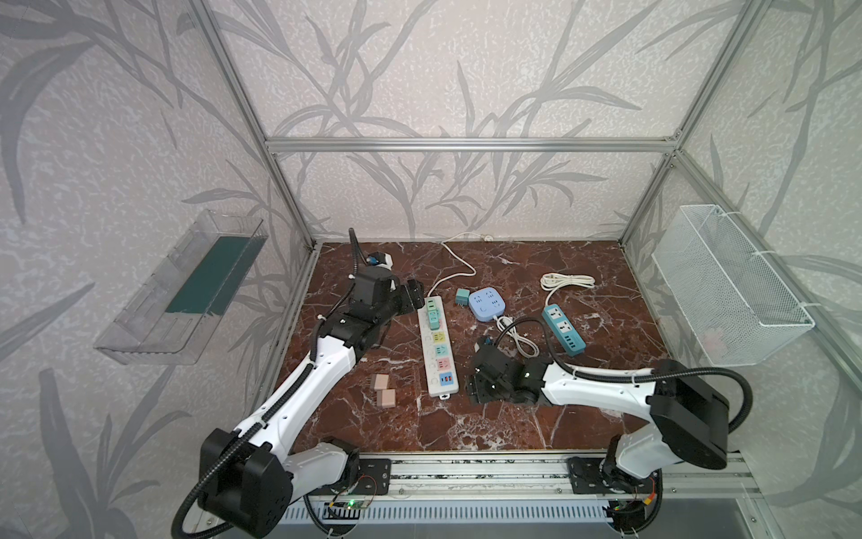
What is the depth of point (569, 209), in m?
1.197
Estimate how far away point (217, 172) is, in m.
0.807
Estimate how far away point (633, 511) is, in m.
0.728
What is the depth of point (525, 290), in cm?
111.0
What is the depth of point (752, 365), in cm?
72.1
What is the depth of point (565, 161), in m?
1.050
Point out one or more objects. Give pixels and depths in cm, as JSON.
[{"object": "white wire mesh basket", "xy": [724, 309], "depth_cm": 80.8}, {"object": "aluminium front rail", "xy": [481, 477], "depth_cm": 77.1}, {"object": "coiled white teal-strip cable", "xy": [549, 280], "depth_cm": 110.1}]
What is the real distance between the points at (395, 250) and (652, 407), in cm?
95.7
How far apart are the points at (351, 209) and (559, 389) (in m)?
0.925
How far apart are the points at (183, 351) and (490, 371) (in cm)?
53.9
